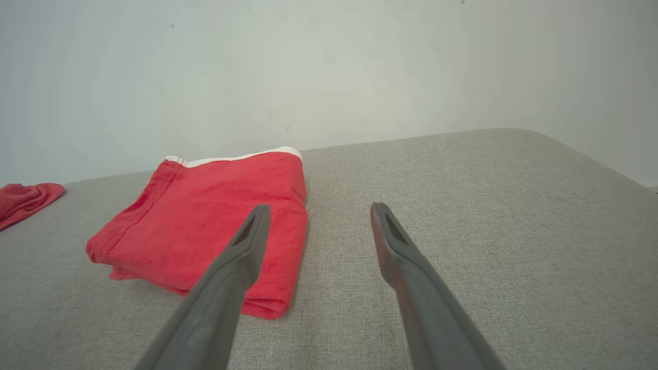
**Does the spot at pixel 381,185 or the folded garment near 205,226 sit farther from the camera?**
the spot at pixel 381,185

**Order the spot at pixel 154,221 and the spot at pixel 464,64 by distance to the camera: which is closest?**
the spot at pixel 154,221

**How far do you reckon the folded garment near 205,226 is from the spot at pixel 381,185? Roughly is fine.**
roughly 8 in

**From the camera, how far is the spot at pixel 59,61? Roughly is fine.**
roughly 21 in

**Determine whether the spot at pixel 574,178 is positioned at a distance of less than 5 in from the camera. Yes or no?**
no

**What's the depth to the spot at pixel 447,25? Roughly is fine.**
roughly 19 in

